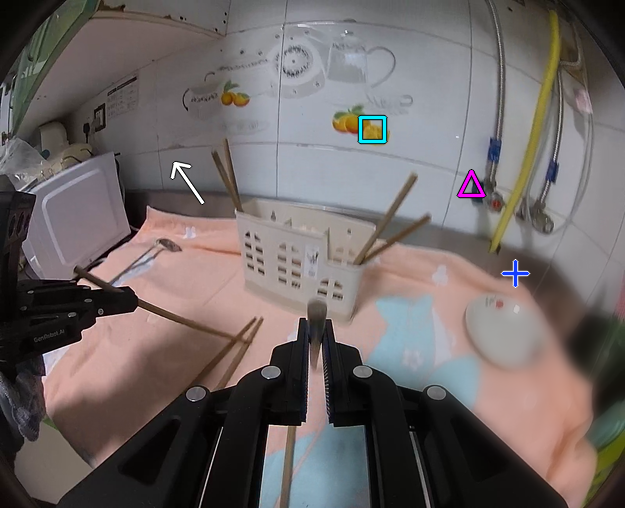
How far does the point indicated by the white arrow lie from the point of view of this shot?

Maybe 0.472 m.

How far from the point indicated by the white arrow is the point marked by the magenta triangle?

Best guess: 0.636 m.

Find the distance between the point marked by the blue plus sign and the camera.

Depth: 0.378 m.

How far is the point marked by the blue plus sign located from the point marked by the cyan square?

I'd say 0.414 m.

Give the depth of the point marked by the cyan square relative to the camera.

Close to 0.351 m.

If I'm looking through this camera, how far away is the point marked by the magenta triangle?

Somewhere near 0.347 m.

